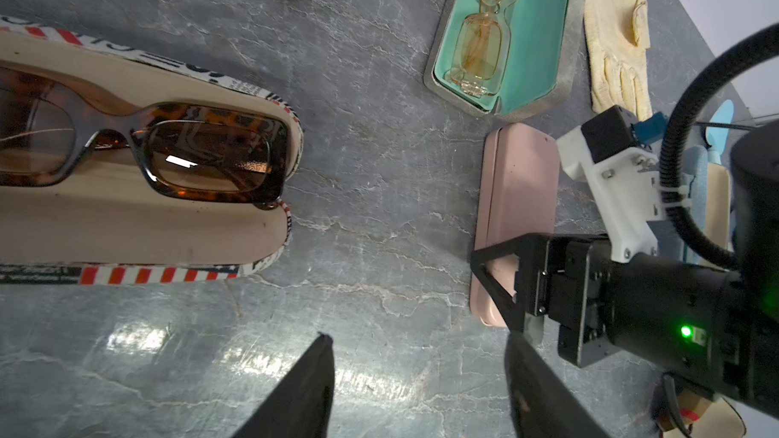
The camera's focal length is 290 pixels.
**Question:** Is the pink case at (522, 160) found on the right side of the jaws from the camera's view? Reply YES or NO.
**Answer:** YES

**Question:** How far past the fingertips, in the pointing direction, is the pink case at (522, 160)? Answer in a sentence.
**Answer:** The pink case at (522, 160) lies ahead of the gripper tips, along the gripper axis, by 168 mm.

